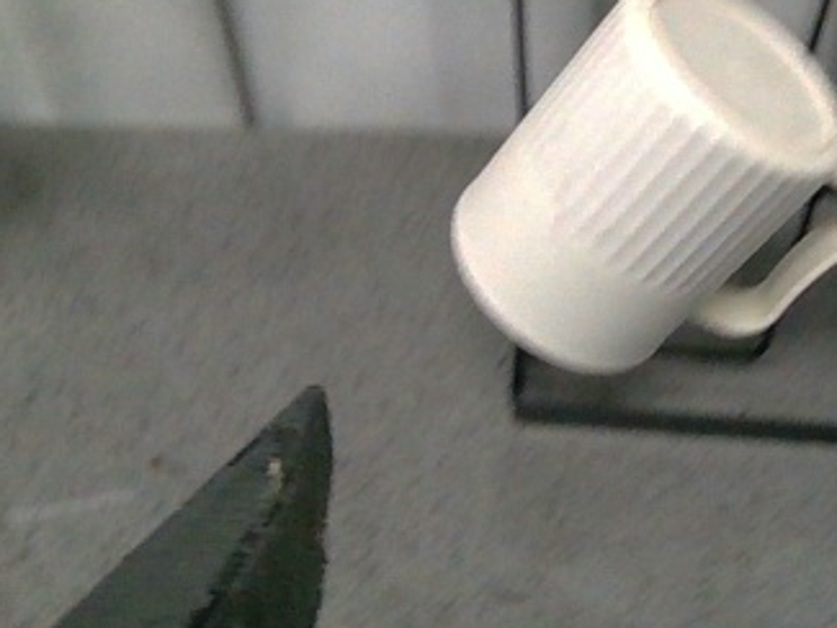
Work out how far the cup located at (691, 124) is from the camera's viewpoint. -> 25.5cm.
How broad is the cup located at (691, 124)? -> 11.9cm.
